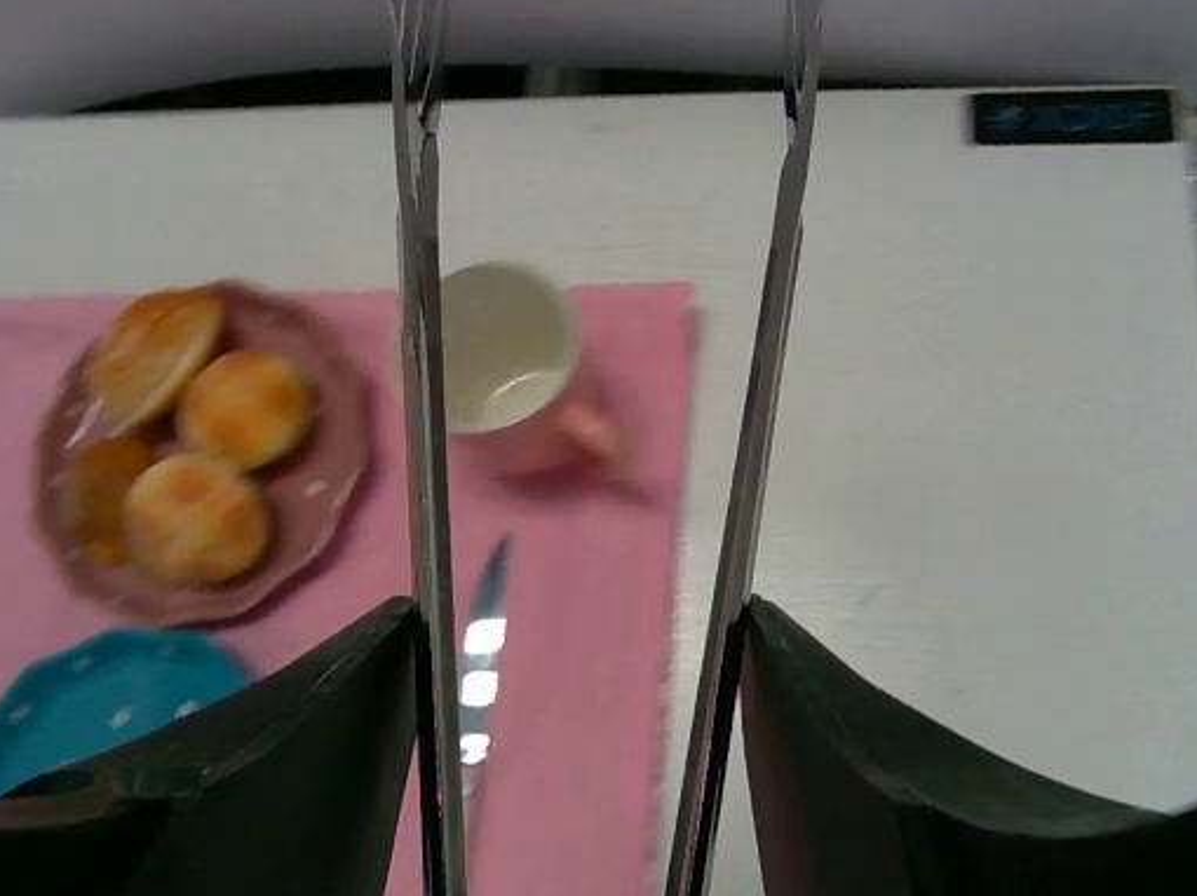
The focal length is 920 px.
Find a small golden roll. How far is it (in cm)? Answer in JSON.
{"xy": [193, 514], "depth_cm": 44.8}
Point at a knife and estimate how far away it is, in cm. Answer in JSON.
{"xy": [487, 613], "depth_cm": 47.0}
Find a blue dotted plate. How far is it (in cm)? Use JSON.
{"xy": [132, 679], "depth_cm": 48.1}
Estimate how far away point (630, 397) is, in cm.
47.9
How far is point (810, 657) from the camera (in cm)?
11.4
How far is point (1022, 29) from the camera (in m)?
0.47
